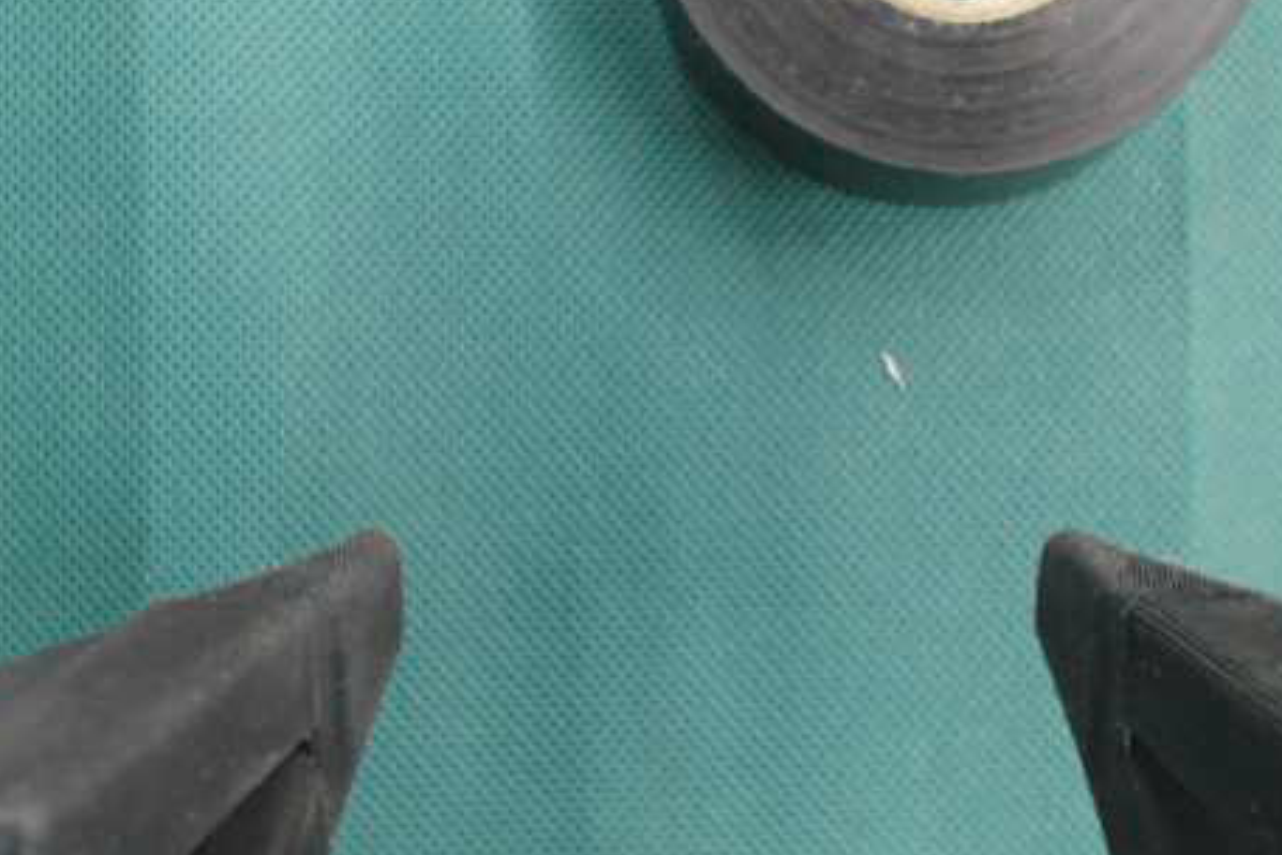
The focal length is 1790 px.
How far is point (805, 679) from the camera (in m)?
0.210
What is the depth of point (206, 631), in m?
0.131
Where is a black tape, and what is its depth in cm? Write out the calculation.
Position in the image: (898, 91)
Opposite edges: (673, 22), (1235, 22)
Apparent size = 1235 - 673 = 562 px
True size ~ 6.2 cm
Depth = focal length * true size / apparent size = 1790 * 6.2 / 562 = 19.7 cm
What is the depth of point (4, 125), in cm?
20.9
